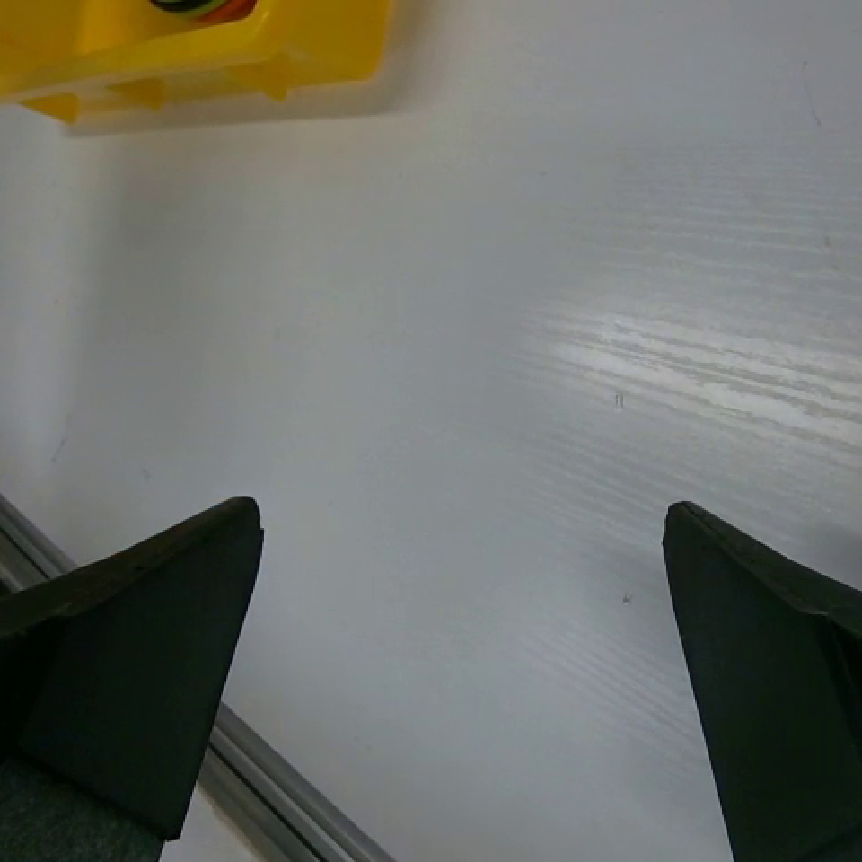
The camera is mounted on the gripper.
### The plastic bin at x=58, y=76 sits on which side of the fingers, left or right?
left

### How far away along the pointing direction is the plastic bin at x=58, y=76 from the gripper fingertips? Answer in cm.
30.3

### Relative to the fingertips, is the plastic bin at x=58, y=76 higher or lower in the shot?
higher

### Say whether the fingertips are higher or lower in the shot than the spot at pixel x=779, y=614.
higher

